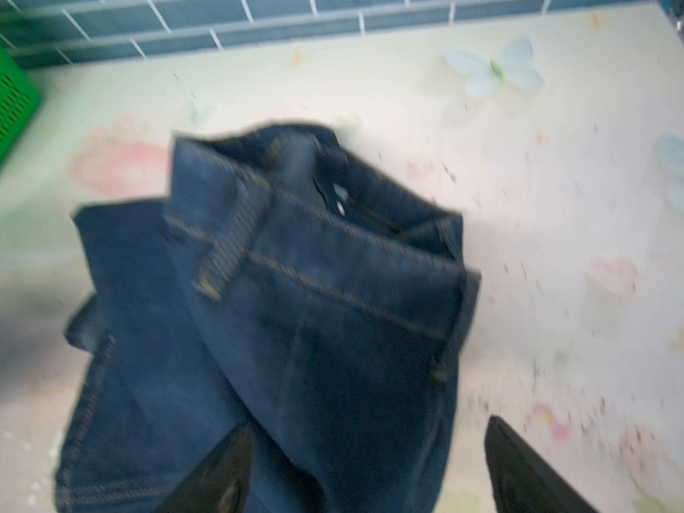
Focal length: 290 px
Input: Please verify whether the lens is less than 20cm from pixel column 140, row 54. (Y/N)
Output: N.
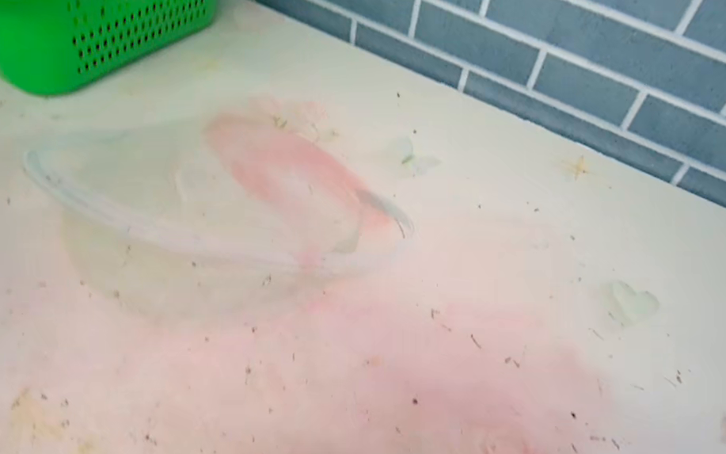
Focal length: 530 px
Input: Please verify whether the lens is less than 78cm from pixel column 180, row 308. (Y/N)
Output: Y.
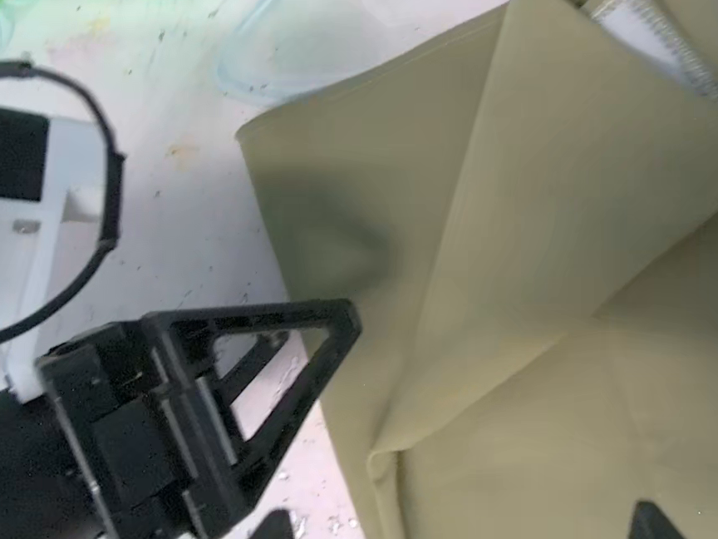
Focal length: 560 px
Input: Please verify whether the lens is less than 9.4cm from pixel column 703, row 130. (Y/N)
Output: N.
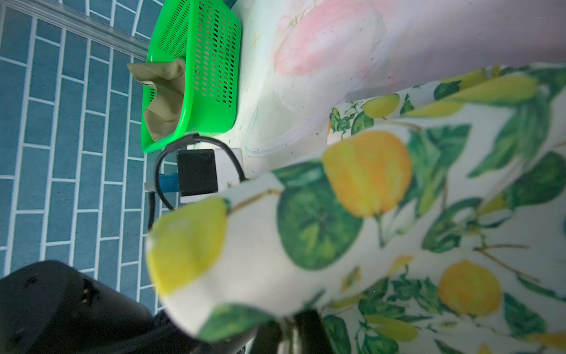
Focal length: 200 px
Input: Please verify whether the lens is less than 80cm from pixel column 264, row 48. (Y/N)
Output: Y.
